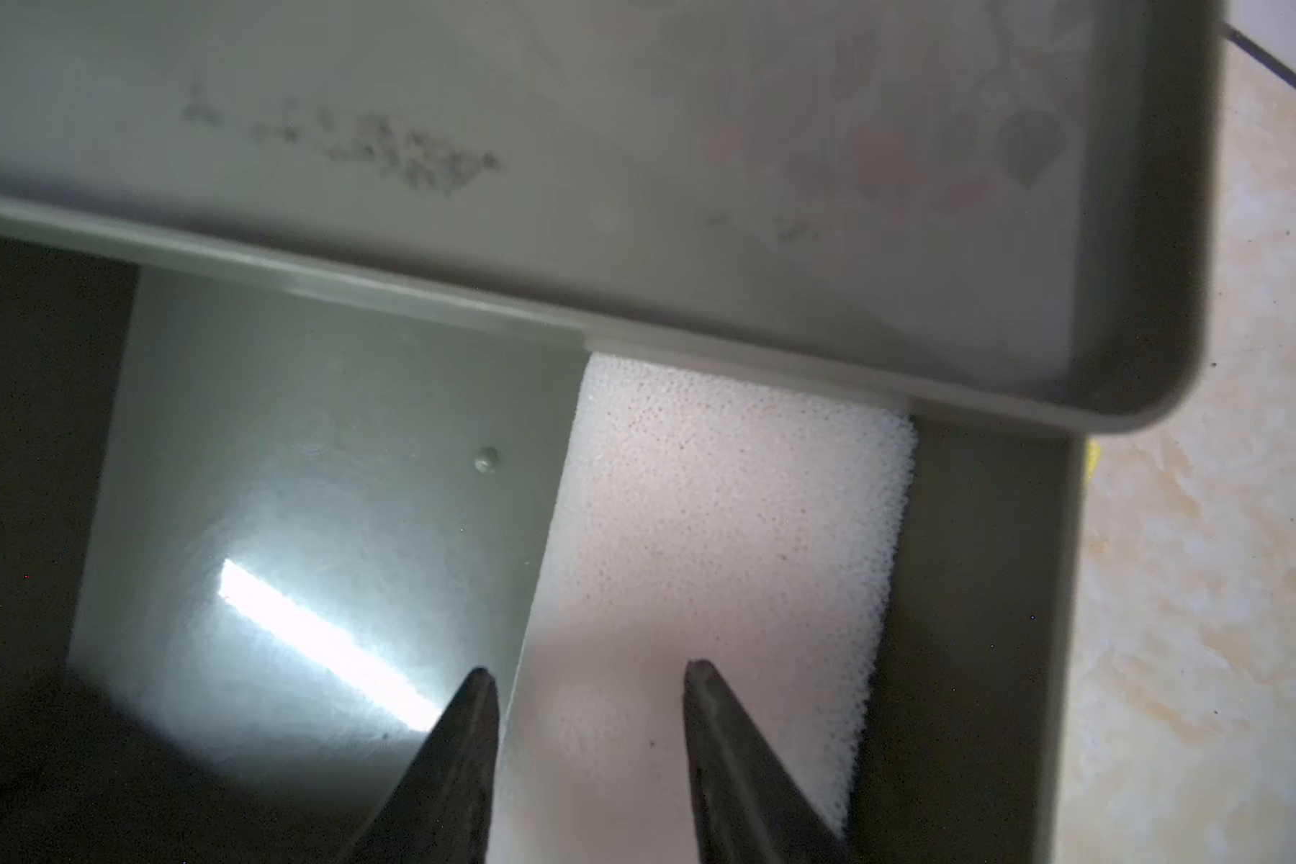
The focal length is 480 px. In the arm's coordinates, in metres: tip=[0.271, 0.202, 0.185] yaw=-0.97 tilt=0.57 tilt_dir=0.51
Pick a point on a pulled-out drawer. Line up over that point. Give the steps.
Pulled-out drawer: at (304, 479)
Spot straight below the gripper: (588, 659)
Gap right in the picture ≈ -0.073 m
Gap up in the picture ≈ 0.039 m
Picture right, in the arm's axes = (cos(yaw), sin(yaw)) = (cos(-0.97), sin(-0.97)) = (0.565, -0.825)
Picture up, in the arm's axes = (-sin(yaw), cos(yaw)) = (0.825, 0.565)
Move = gap right · picture right + gap up · picture up = -0.073 · (0.565, -0.825) + 0.039 · (0.825, 0.565) = (-0.009, 0.082) m
New position = tip + move = (0.271, 0.202) + (-0.009, 0.082) = (0.262, 0.284) m
Length of the move = √((-0.009)² + 0.082²) = 0.082 m
Lined up before the move (within 0.02 m)? 0.082 ≥ 0.02, so no
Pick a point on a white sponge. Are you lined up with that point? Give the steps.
White sponge: at (720, 538)
Spot straight below the gripper: (588, 659)
Gap right in the picture ≈ 0.030 m
Gap up in the picture ≈ 0.027 m
Picture right, in the arm's axes = (cos(yaw), sin(yaw)) = (cos(-0.97), sin(-0.97)) = (0.565, -0.825)
Picture up, in the arm's axes = (-sin(yaw), cos(yaw)) = (0.825, 0.565)
Move = gap right · picture right + gap up · picture up = 0.030 · (0.565, -0.825) + 0.027 · (0.825, 0.565) = (0.039, -0.009) m
New position = tip + move = (0.271, 0.202) + (0.039, -0.009) = (0.310, 0.193) m
Length of the move = √(0.039² + (-0.009)²) = 0.040 m
Lined up (within 0.02 m)? 0.040 ≥ 0.02, so no
